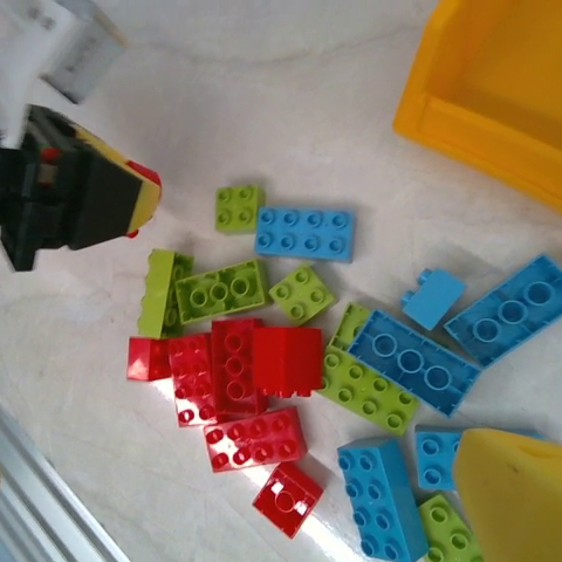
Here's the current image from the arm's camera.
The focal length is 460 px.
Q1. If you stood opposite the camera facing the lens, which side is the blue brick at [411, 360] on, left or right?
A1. left

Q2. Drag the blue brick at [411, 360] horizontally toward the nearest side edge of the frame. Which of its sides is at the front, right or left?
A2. right

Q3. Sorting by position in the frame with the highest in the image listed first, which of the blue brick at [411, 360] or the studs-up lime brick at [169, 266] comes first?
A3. the studs-up lime brick

